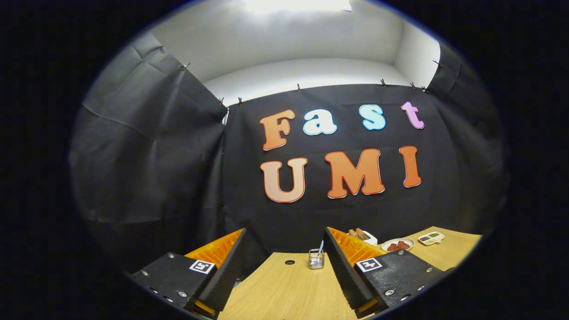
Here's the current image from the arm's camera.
> What's the depth to pixel 248,171?
972 mm.
> Need to know the nearer one: pixel 374,224 or pixel 249,99.
Pixel 374,224.
> Please compute the straight-line distance between pixel 327,221 and pixel 398,178.
515 mm.
> Estimate how far from the lens pixel 398,178 is.
691 mm.
> Find the depth of pixel 327,221.
740 mm.
> Tell me how far into the scene pixel 334,99 sits, measured from the camera.
983 mm.
> What's the depth of pixel 315,117 in this frame?
967 mm.
